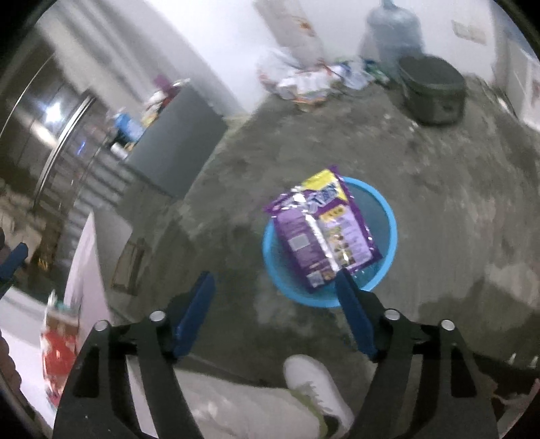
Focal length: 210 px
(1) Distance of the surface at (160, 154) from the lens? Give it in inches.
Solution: approximately 35.1in
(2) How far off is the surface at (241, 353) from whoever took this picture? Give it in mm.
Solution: approximately 562mm
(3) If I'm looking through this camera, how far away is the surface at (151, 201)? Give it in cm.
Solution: approximately 136.5cm
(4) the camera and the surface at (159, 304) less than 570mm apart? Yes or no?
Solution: no
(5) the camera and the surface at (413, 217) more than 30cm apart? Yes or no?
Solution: yes
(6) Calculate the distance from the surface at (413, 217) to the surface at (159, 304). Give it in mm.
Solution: approximately 1099mm
